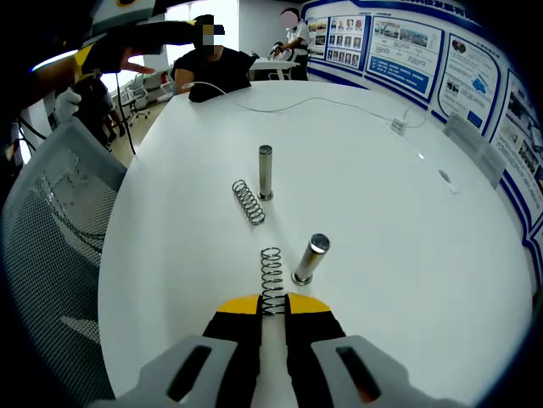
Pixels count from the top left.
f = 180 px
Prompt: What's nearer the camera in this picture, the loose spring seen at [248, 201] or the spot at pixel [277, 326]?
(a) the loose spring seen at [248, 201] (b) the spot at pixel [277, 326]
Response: b

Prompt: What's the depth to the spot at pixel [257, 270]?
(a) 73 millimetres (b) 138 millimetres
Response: b

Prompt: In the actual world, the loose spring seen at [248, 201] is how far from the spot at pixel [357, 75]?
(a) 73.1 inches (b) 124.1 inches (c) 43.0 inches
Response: b

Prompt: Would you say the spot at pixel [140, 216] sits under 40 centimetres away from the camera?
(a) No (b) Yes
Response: b

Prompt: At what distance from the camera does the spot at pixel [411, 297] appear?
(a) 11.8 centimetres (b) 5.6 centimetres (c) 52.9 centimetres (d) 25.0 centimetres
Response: a

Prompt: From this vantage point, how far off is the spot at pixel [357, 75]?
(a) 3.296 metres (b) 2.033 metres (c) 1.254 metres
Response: b

